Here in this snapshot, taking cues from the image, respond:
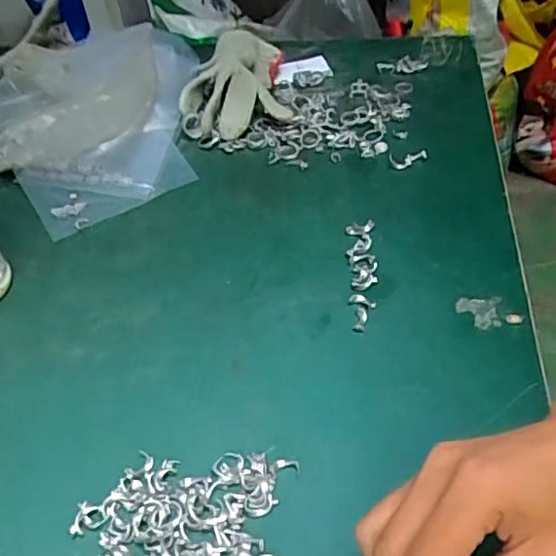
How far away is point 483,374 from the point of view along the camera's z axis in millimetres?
398

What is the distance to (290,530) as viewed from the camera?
13.08 inches

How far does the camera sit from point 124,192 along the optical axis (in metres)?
0.58

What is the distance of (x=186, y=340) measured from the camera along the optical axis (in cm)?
43.8

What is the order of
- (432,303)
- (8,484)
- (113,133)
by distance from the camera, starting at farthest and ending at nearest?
(113,133), (432,303), (8,484)

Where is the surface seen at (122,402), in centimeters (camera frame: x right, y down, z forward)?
(-10.8, 8.6, 40.7)

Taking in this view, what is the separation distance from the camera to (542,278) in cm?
147.5

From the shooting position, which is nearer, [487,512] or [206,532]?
[487,512]

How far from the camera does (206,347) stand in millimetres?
433

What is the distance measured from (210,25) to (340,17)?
348 millimetres

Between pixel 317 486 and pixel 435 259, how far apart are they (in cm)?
21.6

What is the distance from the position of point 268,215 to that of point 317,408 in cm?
21.1

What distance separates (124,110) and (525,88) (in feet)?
4.56

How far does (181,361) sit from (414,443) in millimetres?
171

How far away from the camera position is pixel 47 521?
0.35m

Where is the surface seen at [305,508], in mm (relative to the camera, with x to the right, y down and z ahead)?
(16, 135, 342)

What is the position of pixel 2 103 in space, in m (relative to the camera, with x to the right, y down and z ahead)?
(-0.314, -0.198, 0.680)

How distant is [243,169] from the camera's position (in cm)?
59.6

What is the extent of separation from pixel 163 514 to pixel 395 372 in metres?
0.18

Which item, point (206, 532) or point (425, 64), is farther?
point (425, 64)

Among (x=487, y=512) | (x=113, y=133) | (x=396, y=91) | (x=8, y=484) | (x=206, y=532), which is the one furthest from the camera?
(x=396, y=91)

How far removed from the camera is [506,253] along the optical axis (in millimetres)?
479

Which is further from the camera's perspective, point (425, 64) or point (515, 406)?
point (425, 64)
